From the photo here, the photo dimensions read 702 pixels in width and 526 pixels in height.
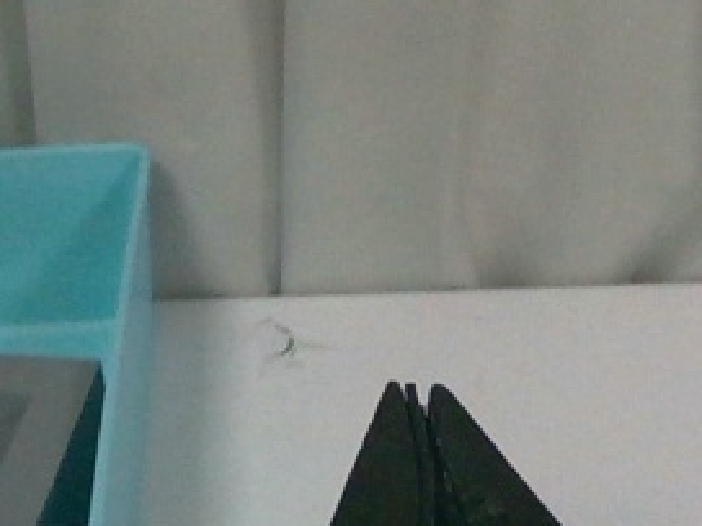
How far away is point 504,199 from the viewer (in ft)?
1.692

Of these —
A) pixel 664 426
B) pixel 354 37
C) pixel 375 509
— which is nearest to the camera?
pixel 375 509

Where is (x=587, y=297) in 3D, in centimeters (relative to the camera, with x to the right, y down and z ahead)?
(12.3, 1.7, 54.8)

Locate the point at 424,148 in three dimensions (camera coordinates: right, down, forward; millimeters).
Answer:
(34, -54, 480)

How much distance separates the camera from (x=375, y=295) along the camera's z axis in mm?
546

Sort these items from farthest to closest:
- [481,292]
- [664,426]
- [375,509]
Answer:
1. [481,292]
2. [664,426]
3. [375,509]

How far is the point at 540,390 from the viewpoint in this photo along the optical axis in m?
0.494

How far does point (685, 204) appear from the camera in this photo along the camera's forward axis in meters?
0.528

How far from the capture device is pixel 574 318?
0.535 m

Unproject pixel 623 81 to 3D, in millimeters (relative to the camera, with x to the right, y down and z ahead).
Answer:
(124, -84, 472)

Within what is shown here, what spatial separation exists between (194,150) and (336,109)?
0.234 feet

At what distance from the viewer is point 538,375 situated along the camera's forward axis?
0.502 meters

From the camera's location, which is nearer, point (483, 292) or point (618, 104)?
point (618, 104)

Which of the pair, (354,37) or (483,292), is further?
(483,292)

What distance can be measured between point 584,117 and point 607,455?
15.3cm

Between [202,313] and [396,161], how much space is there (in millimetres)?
132

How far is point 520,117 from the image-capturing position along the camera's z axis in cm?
48.0

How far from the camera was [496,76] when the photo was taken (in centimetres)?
46.2

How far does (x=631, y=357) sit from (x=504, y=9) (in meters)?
0.185

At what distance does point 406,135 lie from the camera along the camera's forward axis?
0.472m

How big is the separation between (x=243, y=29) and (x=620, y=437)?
0.246 meters

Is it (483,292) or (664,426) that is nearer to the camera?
(664,426)

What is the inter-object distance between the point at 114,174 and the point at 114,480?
17.8cm
